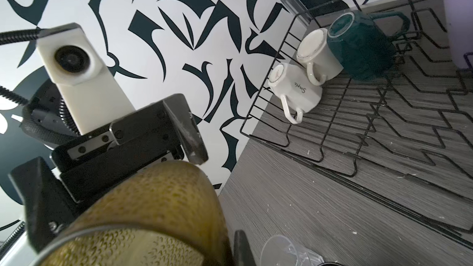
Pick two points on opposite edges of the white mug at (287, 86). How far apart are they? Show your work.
True size ≈ 12.2 cm
Edges: (272, 70), (310, 109)
Size in the image = sqrt((310 - 272)^2 + (109 - 70)^2) = 54 px
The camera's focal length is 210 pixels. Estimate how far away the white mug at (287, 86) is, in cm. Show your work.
Depth = focal length * true size / size in the image = 210 * 12.2 / 54 = 47.4 cm
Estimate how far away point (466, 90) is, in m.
0.284
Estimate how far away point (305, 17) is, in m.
0.713
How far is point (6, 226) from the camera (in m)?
0.539
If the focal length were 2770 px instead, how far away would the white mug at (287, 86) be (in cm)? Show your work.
Depth = focal length * true size / size in the image = 2770 * 12.2 / 54 = 625.8 cm
